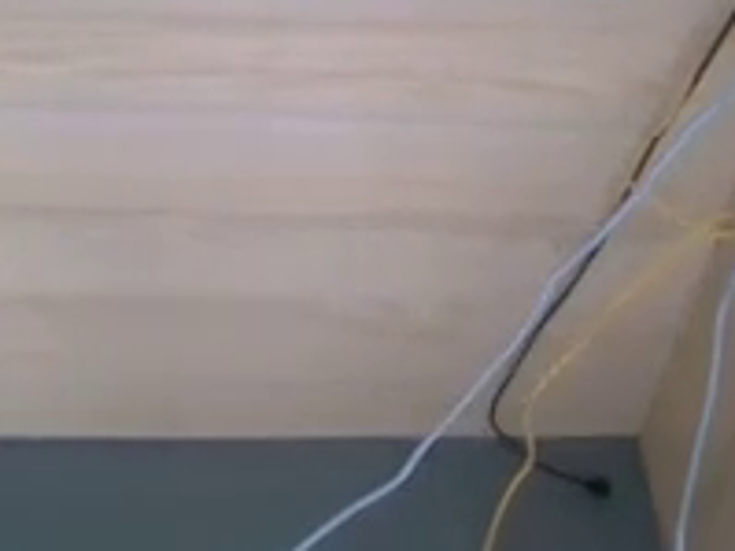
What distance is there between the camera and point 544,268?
1.102 metres

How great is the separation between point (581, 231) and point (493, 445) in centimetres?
29.1

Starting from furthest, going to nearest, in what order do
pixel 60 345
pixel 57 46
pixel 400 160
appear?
1. pixel 60 345
2. pixel 400 160
3. pixel 57 46

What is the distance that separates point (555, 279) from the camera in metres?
1.112

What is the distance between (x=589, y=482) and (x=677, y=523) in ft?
0.341

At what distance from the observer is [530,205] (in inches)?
41.23

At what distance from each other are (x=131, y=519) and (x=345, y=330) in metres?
0.284

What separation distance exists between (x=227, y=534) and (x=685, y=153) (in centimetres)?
56.4

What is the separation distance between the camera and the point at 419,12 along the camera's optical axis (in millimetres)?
899

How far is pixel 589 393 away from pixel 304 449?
0.296 m

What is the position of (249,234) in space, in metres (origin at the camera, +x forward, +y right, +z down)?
(1.052, -0.103, -0.033)

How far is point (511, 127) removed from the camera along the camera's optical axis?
0.982m

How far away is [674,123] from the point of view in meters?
0.982

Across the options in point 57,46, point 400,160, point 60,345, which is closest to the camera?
point 57,46

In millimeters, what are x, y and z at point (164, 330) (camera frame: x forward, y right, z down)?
(1131, -191, 54)

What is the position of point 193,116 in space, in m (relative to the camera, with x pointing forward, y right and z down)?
(0.953, -0.137, -0.124)

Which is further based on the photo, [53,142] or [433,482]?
[433,482]

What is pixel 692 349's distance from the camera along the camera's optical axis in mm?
1133

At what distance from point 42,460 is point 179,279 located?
0.901 ft

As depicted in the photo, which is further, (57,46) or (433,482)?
(433,482)

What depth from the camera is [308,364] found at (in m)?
1.181

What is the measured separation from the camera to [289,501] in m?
1.205
